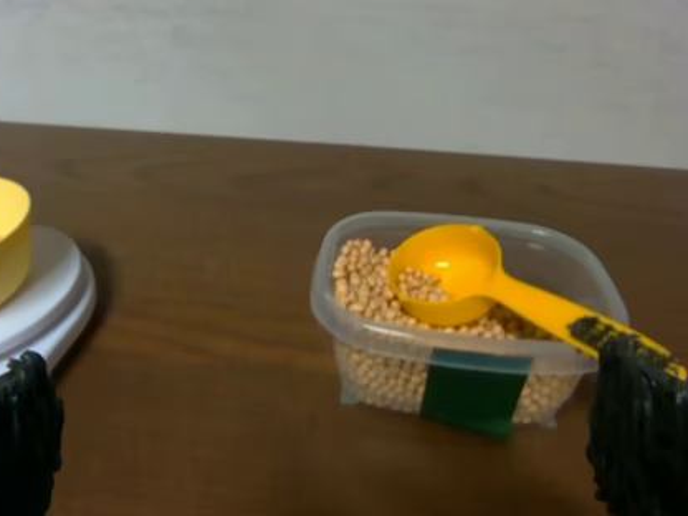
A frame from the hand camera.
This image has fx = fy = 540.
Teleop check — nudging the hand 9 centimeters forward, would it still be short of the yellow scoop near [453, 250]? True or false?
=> True.
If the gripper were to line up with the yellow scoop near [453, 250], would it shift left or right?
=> Right.
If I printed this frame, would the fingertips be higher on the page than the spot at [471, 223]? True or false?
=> False.
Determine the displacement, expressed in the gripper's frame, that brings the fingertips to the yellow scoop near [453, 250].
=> Right by 8.3 centimeters, down by 8.3 centimeters, forward by 21.5 centimeters.
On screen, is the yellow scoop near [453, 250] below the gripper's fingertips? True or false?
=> False.
